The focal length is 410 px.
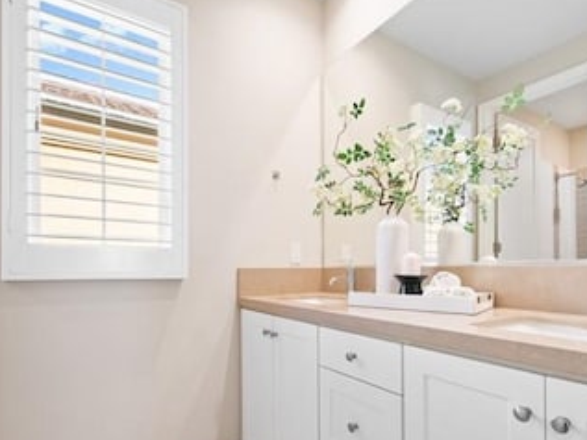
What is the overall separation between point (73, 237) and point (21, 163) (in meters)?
0.31

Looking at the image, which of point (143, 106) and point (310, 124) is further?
point (310, 124)

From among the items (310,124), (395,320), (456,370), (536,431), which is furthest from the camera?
(310,124)

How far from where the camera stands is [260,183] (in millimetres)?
2149

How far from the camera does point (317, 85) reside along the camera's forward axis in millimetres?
2464

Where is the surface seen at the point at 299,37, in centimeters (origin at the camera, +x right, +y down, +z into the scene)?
(3, -99, 242)

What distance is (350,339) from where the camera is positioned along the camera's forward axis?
1.21m

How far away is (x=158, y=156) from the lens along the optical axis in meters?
1.83

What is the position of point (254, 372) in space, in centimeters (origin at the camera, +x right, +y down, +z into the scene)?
(-17, 70, 182)

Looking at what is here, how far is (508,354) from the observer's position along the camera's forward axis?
77cm

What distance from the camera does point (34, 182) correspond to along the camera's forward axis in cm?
154

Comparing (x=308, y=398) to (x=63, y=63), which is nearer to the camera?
(x=308, y=398)

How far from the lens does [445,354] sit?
2.98ft

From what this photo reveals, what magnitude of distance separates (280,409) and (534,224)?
1157 mm

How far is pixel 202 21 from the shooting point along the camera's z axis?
81.6 inches

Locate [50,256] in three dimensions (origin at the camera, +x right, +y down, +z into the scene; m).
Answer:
(-0.90, 0.15, 1.55)

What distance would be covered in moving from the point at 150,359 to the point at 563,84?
1849mm

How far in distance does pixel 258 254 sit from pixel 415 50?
3.89 feet

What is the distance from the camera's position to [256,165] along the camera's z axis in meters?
2.15

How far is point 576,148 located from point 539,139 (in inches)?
5.3

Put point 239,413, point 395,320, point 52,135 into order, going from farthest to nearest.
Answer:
point 239,413 > point 52,135 > point 395,320

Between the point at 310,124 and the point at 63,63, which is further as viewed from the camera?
the point at 310,124

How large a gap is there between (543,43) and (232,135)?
1.31m
